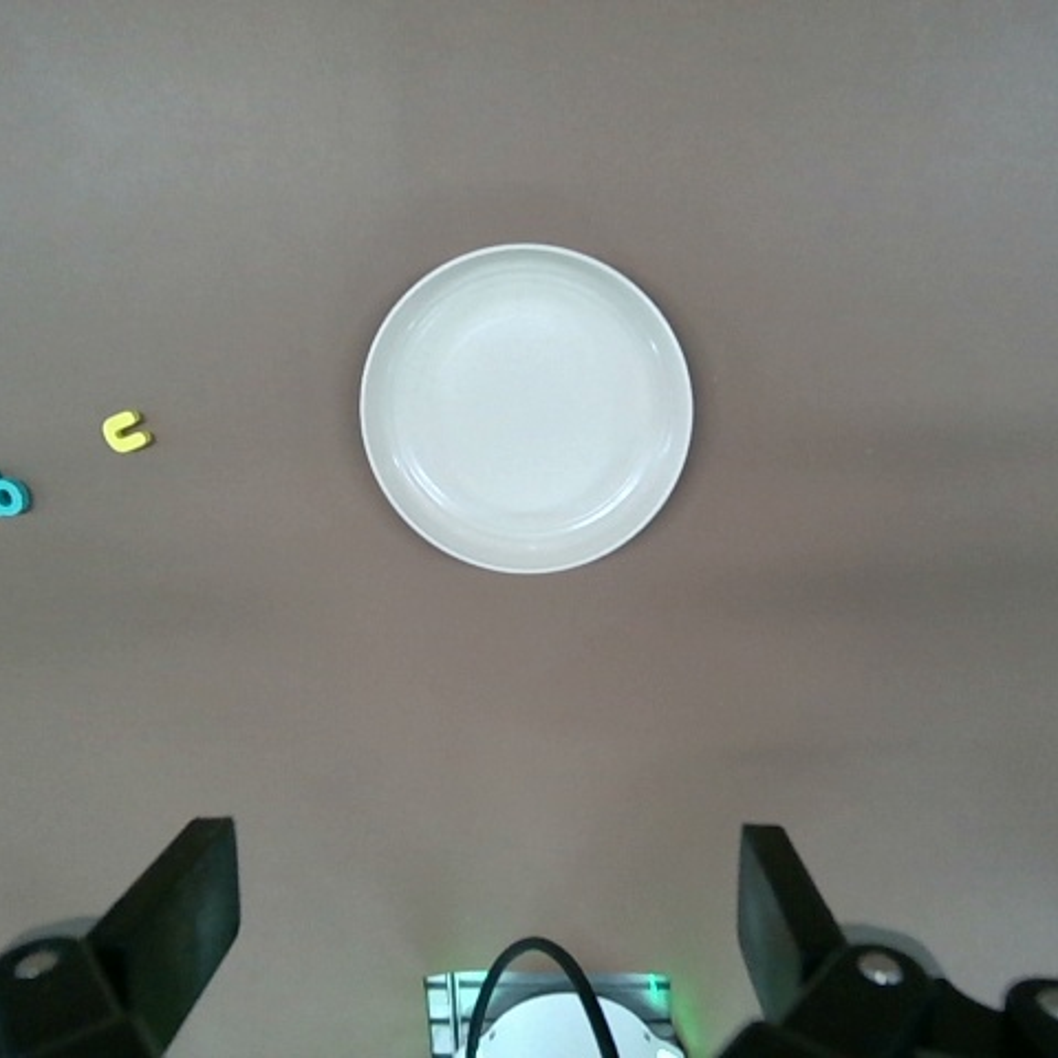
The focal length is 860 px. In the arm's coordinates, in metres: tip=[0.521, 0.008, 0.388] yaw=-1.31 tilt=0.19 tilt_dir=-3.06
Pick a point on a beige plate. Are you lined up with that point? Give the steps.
Beige plate: at (527, 411)
Where the gripper would land: (548, 443)
Error right in the picture ≈ -0.012 m
Error up in the picture ≈ 0.021 m
Picture right, in the arm's axes = (cos(yaw), sin(yaw)) = (cos(-1.31), sin(-1.31)) = (0.258, -0.966)
Picture up, in the arm's axes = (-sin(yaw), cos(yaw)) = (0.966, 0.258)
Move = error right · picture right + error up · picture up = -0.012 · (0.258, -0.966) + 0.021 · (0.966, 0.258) = (0.017, 0.017) m
New position = tip + move = (0.521, 0.008) + (0.017, 0.017) = (0.538, 0.025) m
Length of the move = √(0.017² + 0.017²) = 0.024 m
Lined up (within 0.02 m)? 0.024 ≥ 0.02, so no
